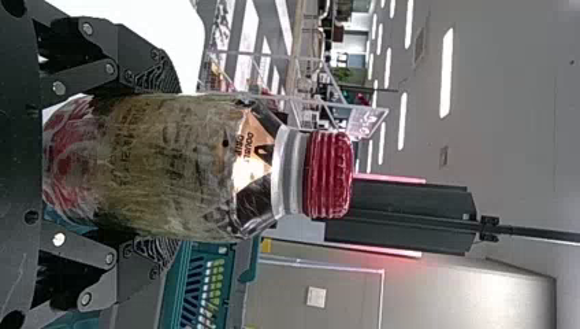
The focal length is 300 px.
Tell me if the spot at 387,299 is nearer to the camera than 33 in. nope
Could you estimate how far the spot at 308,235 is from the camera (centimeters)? 217.6
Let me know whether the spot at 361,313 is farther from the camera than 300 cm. nope
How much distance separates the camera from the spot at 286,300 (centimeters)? 211.0
